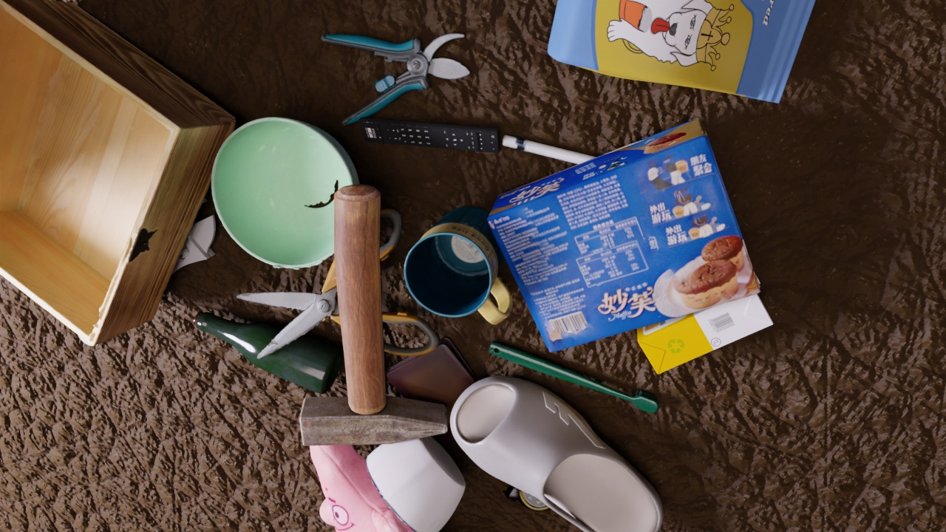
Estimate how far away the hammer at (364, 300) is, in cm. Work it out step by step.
Opposite edges: (367, 185), (374, 445)
True span across the line of sight ~ 26.3 cm
Span in pixels = sqrt((374 - 367)**2 + (445 - 185)**2) = 260 px
Focal length ~ 680 px
Distance = focal length * true span / span in pixels = 680 * 26.3 / 260 = 68.8 cm
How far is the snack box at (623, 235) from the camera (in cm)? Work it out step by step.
Opposite edges: (514, 278), (730, 201)
True span across the line of sight ~ 21.6 cm
Span in pixels = sqrt((730 - 514)**2 + (278 - 201)**2) = 229 px
Distance = focal length * true span / span in pixels = 680 * 21.6 / 229 = 64.1 cm
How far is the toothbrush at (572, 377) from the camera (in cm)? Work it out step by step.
Opposite edges: (490, 344), (658, 406)
True span across the line of sight ~ 19.4 cm
Span in pixels = sqrt((658 - 490)**2 + (406 - 344)**2) = 179 px
Distance = focal length * true span / span in pixels = 680 * 19.4 / 179 = 73.7 cm
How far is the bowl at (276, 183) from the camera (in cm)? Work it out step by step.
Opposite edges: (285, 118), (285, 268)
True span across the line of sight ~ 15.3 cm
Span in pixels = 268 - 118 = 150 px
Distance = focal length * true span / span in pixels = 680 * 15.3 / 150 = 69.4 cm
